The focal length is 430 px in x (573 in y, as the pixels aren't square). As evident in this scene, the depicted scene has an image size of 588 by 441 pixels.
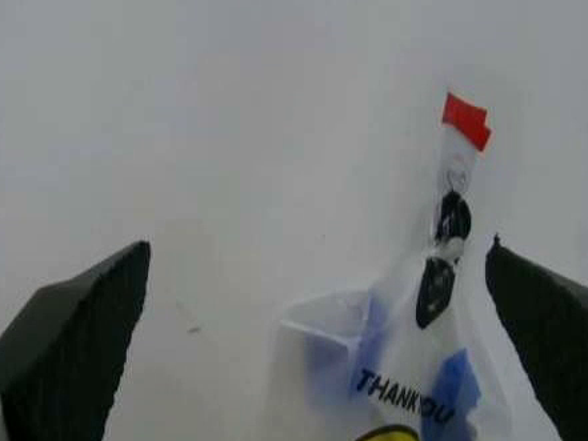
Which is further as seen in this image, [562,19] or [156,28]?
[562,19]

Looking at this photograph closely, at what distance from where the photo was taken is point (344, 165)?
17.82 inches

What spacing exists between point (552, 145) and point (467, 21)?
14.8 cm

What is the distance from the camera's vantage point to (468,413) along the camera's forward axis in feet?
1.554

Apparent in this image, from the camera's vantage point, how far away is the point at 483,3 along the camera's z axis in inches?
18.79

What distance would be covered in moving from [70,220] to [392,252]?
32.5 centimetres

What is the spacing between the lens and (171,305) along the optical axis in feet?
1.378

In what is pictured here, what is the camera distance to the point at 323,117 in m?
0.446

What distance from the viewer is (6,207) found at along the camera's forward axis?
0.385 meters

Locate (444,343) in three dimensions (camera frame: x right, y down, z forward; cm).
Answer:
(16.6, 10.1, 47.2)

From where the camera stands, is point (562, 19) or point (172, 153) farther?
point (562, 19)

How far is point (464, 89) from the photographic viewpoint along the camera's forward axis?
47.8 centimetres

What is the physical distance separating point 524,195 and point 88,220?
0.466 m

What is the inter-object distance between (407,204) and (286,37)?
0.595 ft

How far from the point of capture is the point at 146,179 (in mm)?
411

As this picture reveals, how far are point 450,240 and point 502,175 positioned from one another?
9.4cm

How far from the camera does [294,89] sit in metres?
0.438

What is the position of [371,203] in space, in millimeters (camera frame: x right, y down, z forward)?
(82, -13, 460)

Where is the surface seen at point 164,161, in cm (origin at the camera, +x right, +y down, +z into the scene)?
(-12.3, -4.2, 41.4)

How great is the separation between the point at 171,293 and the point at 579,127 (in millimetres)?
477

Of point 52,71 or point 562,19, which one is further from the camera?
point 562,19
